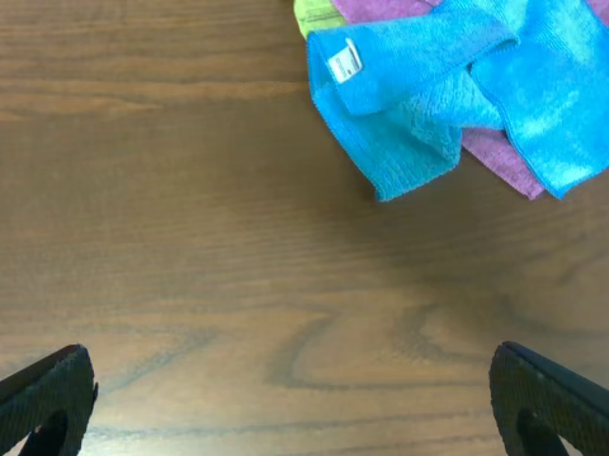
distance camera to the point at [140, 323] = 28.0 centimetres
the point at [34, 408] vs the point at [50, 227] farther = The point at [50, 227]
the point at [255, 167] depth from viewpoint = 31.9 centimetres
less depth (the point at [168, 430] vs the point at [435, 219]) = The point at [168, 430]
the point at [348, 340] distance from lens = 29.3 centimetres
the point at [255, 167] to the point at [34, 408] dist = 25.7 centimetres
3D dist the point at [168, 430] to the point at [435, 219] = 24.3 centimetres
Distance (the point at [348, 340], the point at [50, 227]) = 23.0 centimetres
